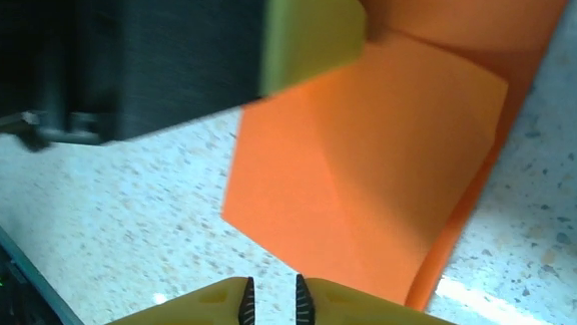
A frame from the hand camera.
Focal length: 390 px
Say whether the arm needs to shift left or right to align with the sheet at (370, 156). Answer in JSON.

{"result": "right"}

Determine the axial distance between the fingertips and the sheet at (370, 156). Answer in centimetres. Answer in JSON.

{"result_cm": 5.0}

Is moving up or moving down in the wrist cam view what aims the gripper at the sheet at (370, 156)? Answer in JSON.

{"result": "up"}

